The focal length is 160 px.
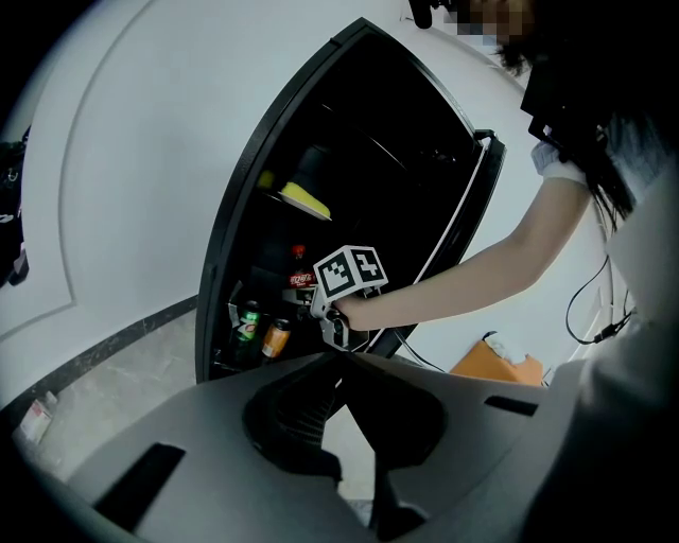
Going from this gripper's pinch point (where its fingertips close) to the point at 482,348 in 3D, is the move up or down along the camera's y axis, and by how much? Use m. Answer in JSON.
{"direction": "down", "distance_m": 0.493}

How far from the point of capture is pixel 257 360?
17.18 inches

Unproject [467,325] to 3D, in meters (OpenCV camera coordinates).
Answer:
(0.835, 0.350, 0.866)

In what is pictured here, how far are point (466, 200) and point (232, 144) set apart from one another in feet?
2.251

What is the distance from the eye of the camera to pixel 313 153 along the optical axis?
1.374 ft

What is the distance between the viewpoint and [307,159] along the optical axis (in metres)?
0.421

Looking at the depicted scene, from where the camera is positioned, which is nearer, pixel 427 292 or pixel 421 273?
pixel 427 292

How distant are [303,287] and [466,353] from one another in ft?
4.565

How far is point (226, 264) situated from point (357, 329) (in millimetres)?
221

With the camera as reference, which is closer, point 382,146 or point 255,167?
point 255,167

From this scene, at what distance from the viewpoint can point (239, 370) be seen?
1.341 ft

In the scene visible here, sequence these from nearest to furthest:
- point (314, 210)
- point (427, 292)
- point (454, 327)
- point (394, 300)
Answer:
point (427, 292), point (394, 300), point (314, 210), point (454, 327)

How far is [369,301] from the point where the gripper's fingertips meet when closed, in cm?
11.5

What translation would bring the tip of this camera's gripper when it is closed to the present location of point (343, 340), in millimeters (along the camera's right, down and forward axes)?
(-3, 60, 140)

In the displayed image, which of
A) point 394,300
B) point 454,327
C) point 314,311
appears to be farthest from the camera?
point 454,327

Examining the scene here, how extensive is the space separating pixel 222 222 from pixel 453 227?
40.4 centimetres

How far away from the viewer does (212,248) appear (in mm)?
190

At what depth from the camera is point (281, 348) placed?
0.426 meters

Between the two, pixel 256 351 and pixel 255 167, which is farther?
pixel 256 351

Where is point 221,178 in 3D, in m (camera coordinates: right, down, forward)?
(-0.409, -0.321, 0.431)

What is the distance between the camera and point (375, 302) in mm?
212

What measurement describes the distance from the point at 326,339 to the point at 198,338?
0.809ft

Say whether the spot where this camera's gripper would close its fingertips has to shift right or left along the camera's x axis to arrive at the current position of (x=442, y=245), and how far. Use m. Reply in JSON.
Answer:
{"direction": "right", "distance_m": 0.203}

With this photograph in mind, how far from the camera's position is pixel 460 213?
0.274 m

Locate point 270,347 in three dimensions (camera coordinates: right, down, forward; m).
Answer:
(-0.200, 0.215, 0.412)

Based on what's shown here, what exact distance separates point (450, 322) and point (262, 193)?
107.3cm

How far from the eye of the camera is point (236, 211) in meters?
0.182
